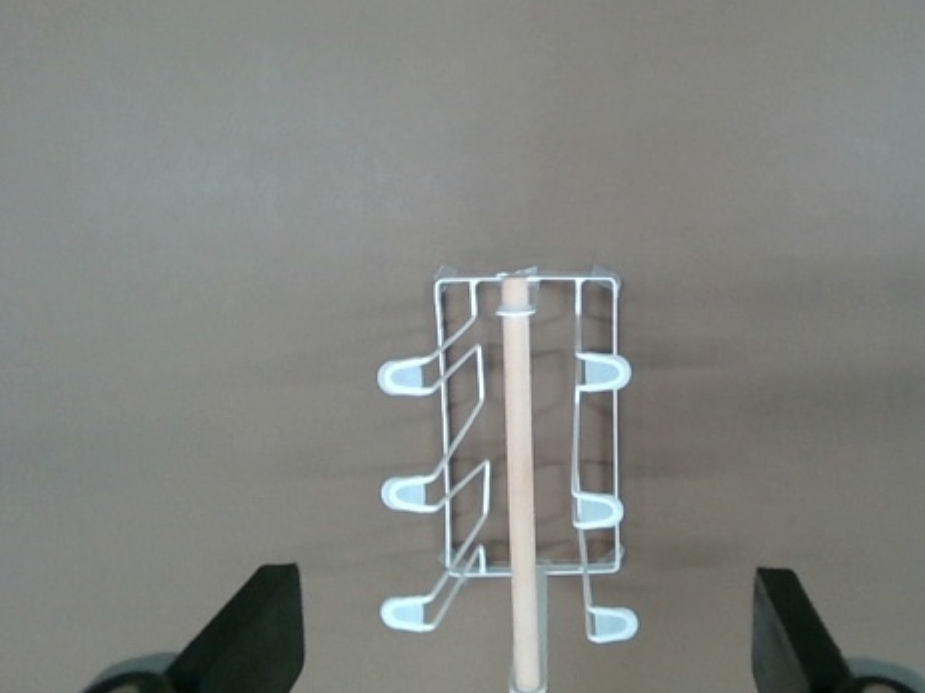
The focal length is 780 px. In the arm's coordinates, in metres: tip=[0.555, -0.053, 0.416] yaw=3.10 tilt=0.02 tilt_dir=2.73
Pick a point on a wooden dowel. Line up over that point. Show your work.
Wooden dowel: pixel (518, 398)
Where the gripper would land: (551, 352)
Offset right in the picture ~ -0.015 m
Offset up in the picture ~ 0.000 m
Picture right, in the arm's axes = (cos(yaw), sin(yaw)) = (cos(3.10), sin(3.10)) = (-0.999, 0.042)
Picture up, in the arm's axes = (-sin(yaw), cos(yaw)) = (-0.042, -0.999)
Move = offset right * picture right + offset up * picture up = -0.015 * (-0.999, 0.042) + 0.000 * (-0.042, -0.999) = (0.015, -0.001) m
New position = tip + move = (0.555, -0.053) + (0.015, -0.001) = (0.570, -0.054) m
Length of the move = sqrt(0.015**2 + (-0.001)**2) = 0.015 m
Lined up to begin with (within 0.02 m)? 0.015 < 0.02, so yes
